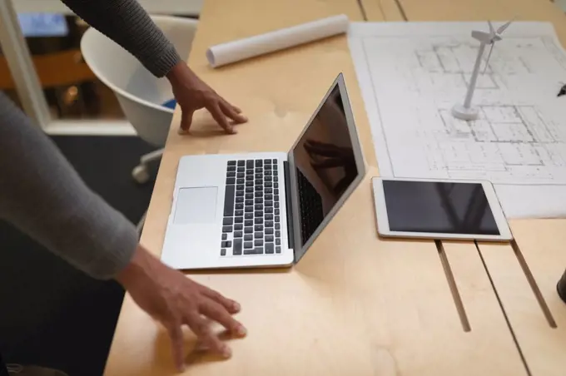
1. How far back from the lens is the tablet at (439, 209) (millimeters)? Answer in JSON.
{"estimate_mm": 1588}
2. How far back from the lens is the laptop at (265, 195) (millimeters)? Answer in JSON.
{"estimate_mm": 1613}
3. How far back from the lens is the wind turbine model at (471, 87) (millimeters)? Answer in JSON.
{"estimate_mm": 1814}
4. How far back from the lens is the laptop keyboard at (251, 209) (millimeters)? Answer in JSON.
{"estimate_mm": 1580}
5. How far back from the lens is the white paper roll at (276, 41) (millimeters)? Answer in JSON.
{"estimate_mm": 2042}
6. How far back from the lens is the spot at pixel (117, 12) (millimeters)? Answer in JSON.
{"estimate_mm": 1718}
